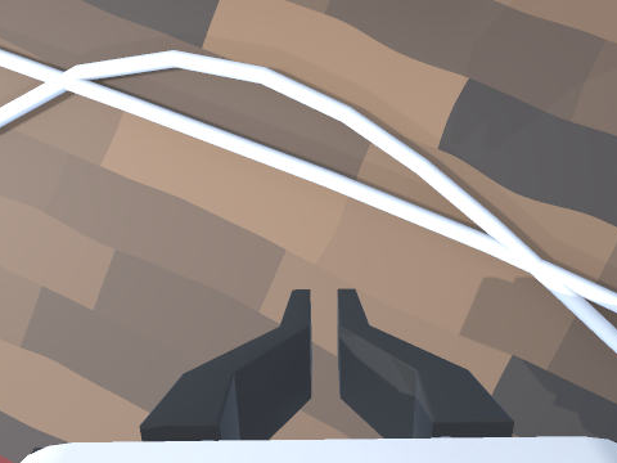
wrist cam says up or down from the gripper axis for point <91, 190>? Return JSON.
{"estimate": "up"}
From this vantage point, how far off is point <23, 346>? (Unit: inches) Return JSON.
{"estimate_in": 7.4}
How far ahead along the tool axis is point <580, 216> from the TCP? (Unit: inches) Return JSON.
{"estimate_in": 1.5}
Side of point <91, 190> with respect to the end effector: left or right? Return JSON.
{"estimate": "left"}
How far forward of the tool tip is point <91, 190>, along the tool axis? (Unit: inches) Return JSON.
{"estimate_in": 2.3}
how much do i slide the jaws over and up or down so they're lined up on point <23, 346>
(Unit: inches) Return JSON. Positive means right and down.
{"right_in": -4.1, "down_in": 1.5}
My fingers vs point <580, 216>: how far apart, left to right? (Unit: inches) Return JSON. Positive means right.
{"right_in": 3.0}
